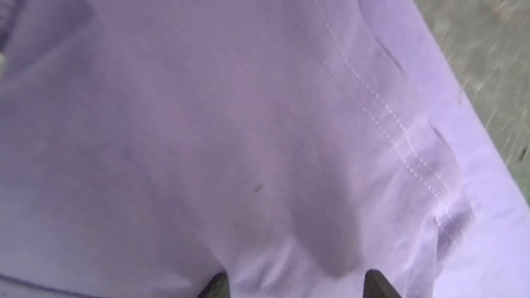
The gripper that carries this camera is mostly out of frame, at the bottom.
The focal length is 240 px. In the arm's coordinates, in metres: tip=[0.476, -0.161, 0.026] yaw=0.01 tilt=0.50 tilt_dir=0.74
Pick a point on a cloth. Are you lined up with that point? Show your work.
Cloth: pixel (213, 113)
Going straight down, the gripper lands at: (283, 273)
Gap right in the image ~ -0.026 m
Gap up in the image ~ 0.064 m
Image right, in the arm's axes = (cos(yaw), sin(yaw)) = (cos(0.01), sin(0.01)) = (1.000, 0.010)
Image up, in the arm's axes = (-sin(yaw), cos(yaw)) = (-0.010, 1.000)
Move = gap right * image right + gap up * image up = -0.026 * (1.000, 0.010) + 0.064 * (-0.010, 1.000) = (-0.027, 0.064) m
New position = tip + move = (0.476, -0.161) + (-0.027, 0.064) = (0.449, -0.097) m
Distance to move = sqrt((-0.027)**2 + 0.064**2) = 0.069 m
Lined up (within 0.02 m)? 0.069 >= 0.02, so no
